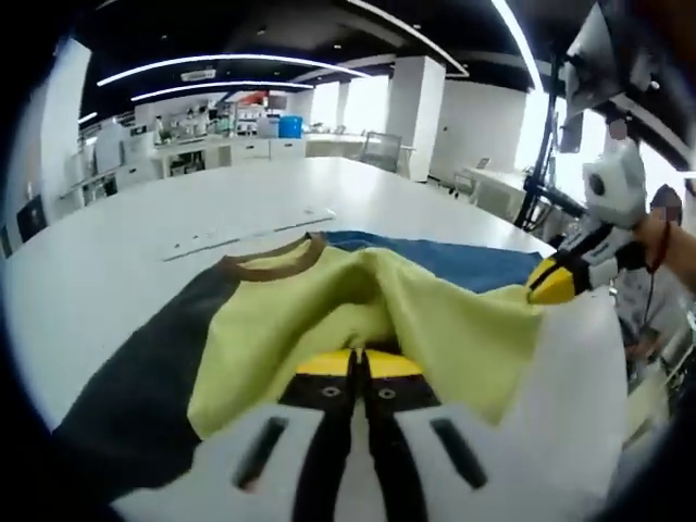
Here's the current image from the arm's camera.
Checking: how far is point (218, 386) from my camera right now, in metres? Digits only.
0.120

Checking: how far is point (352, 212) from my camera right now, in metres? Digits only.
0.429

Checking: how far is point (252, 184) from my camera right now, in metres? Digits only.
0.532

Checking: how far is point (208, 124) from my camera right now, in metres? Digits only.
4.046

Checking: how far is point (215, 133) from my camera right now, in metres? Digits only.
4.199

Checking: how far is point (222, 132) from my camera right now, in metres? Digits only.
4.242

